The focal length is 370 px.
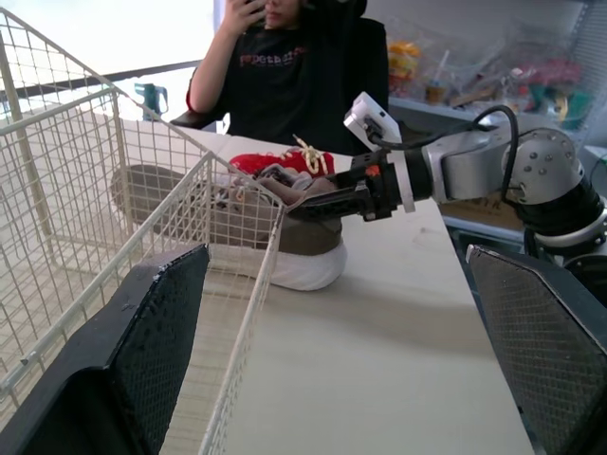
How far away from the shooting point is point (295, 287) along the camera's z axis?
377 millimetres

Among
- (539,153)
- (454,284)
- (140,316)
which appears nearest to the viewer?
(140,316)

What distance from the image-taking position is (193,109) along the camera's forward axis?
110.2 cm

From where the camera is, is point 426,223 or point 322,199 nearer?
point 322,199

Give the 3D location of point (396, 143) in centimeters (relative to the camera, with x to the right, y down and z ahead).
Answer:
(8.2, -7.5, 33.6)

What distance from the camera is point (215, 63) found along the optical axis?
40.59 inches

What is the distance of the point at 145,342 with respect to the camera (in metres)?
0.06

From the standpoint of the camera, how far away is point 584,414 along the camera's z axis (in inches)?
2.43

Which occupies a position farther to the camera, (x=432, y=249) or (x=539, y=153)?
(x=432, y=249)

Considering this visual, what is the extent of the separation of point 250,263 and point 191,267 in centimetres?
27.4

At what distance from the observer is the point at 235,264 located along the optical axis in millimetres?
364

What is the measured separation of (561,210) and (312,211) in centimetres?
22.5

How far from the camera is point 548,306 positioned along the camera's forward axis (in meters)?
0.07

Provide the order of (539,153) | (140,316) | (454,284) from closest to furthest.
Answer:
1. (140,316)
2. (539,153)
3. (454,284)

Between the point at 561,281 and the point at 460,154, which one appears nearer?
the point at 561,281

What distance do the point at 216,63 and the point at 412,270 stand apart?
2.816 feet

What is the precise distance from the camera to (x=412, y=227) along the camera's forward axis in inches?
21.24

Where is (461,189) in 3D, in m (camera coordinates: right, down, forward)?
(0.139, -0.033, 0.332)

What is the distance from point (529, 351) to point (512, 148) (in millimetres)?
282

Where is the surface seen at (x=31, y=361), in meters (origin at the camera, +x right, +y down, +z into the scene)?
(-0.090, 0.044, 0.121)

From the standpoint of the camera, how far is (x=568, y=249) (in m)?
0.35

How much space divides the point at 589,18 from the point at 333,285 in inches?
61.18

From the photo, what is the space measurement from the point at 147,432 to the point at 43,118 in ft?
0.70
